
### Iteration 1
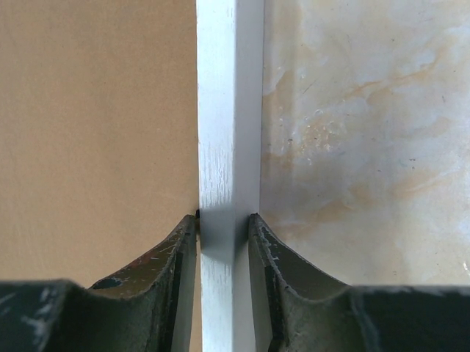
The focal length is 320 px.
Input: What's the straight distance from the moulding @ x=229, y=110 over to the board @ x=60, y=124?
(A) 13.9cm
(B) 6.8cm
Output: (A)
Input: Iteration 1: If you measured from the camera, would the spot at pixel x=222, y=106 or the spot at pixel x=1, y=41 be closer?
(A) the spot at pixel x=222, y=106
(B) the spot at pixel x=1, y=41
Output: (A)

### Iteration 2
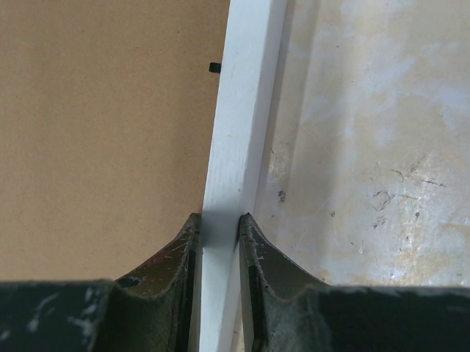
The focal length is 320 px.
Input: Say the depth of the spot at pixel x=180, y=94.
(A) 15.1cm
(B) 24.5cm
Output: (A)
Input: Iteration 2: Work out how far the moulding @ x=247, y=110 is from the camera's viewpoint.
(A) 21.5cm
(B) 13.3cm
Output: (B)
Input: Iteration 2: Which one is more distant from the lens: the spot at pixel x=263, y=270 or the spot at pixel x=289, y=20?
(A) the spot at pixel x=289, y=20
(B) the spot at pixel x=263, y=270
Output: (A)

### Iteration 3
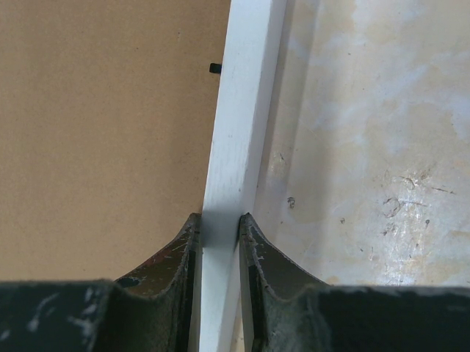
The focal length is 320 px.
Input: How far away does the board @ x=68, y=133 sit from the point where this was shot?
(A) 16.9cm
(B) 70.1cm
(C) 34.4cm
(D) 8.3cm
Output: (A)
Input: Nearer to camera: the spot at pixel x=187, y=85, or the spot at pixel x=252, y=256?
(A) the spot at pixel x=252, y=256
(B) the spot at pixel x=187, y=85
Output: (A)

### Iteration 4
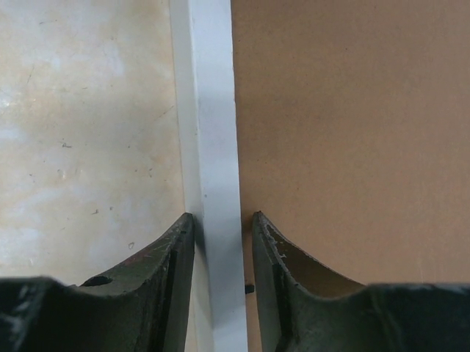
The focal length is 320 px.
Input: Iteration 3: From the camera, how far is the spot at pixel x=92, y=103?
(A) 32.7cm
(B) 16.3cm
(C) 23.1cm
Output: (B)
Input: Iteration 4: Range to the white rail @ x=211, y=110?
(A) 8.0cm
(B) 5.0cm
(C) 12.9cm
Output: (C)
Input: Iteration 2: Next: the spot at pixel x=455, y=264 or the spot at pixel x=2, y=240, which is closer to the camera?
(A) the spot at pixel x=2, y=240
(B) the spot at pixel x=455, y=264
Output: (B)
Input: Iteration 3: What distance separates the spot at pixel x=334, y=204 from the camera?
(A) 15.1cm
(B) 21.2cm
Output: (A)
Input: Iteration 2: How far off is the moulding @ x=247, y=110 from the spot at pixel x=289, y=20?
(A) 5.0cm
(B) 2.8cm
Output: (A)
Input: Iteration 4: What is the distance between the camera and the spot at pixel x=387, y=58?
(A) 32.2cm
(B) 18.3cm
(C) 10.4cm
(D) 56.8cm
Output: (B)
